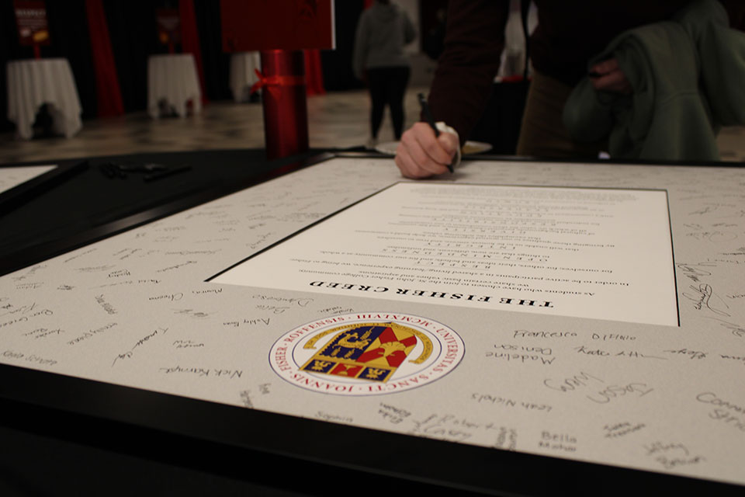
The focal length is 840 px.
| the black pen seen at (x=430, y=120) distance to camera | 1.2 meters. |
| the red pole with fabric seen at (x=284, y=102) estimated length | 0.2 meters. |
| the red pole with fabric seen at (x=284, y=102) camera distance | 1.4 meters. |
